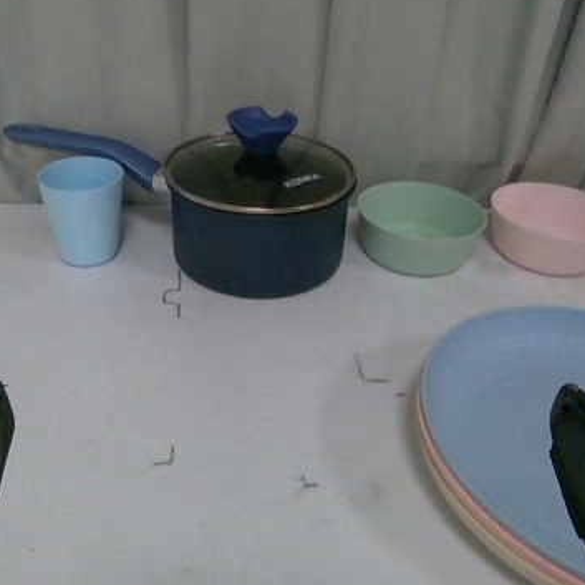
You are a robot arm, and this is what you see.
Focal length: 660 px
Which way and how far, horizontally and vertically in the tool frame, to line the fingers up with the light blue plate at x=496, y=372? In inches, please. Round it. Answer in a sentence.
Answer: In the end effector's frame, pointing the fingers straight at the light blue plate at x=496, y=372 calls for a shift of 8 in right and 9 in down.
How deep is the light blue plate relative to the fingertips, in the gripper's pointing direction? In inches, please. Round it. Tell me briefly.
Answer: About 11 in.
